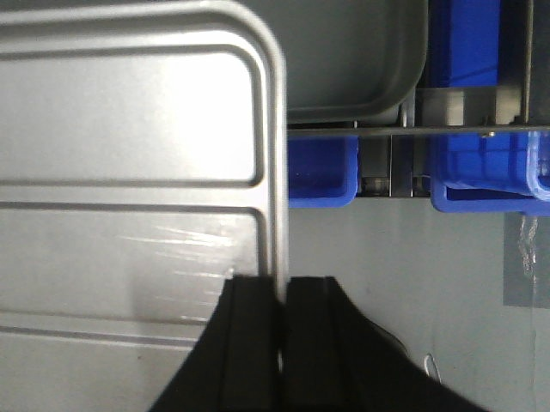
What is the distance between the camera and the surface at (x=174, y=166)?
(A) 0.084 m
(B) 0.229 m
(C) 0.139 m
C
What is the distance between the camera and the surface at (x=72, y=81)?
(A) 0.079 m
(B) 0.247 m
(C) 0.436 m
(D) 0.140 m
D
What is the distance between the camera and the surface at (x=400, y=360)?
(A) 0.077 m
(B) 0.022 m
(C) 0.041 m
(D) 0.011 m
A
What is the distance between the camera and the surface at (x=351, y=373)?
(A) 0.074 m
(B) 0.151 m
A
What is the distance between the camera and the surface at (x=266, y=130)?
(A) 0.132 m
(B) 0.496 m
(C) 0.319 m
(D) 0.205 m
A
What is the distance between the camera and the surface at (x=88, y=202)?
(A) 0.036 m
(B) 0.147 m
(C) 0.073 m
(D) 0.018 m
B
